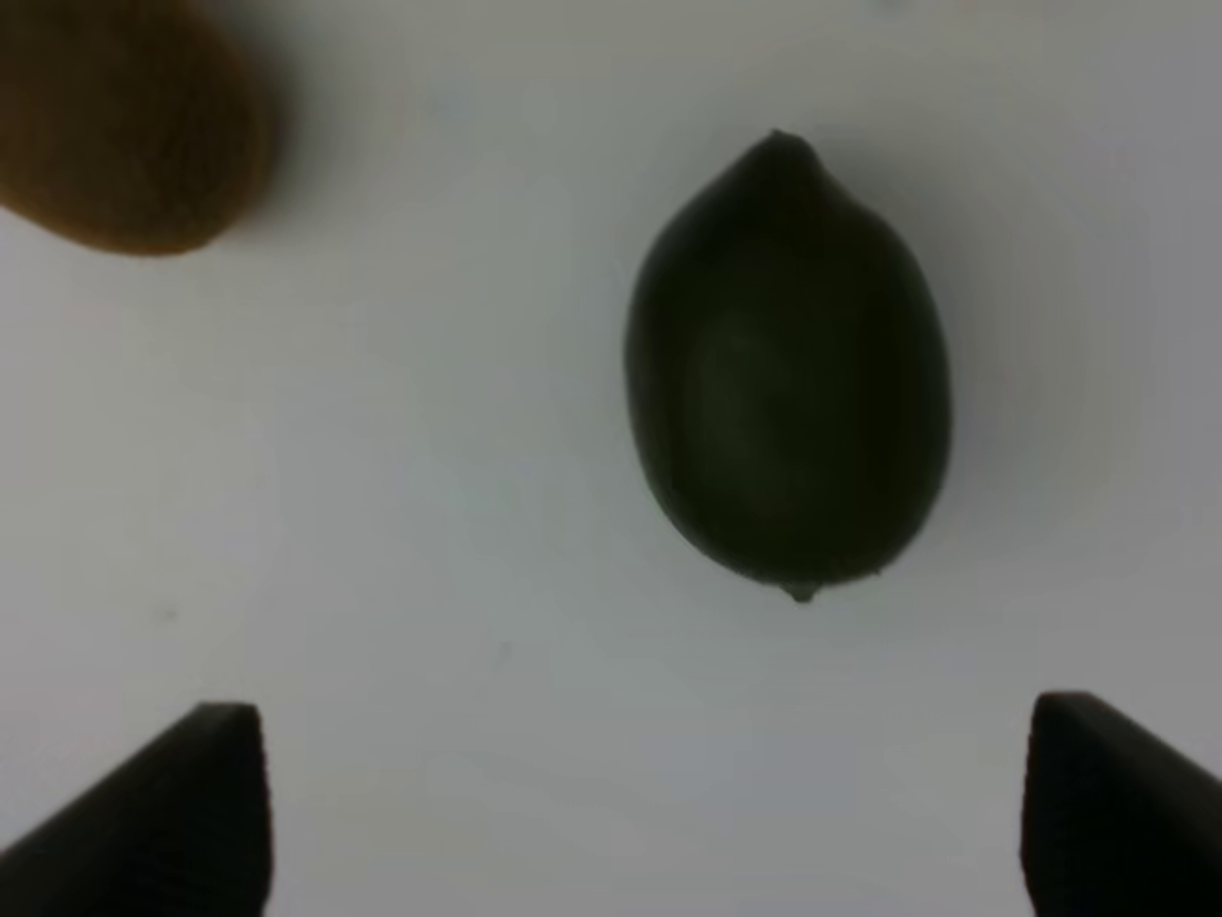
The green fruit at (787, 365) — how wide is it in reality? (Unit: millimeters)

Looks like 71 mm.

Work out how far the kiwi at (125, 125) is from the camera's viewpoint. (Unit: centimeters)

The camera is 21.7 cm from the kiwi at (125, 125).

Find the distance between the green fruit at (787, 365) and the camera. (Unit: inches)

Its depth is about 7.8 in.

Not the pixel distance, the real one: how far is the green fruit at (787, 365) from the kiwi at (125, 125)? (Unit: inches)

Around 5.1 in, point to point.

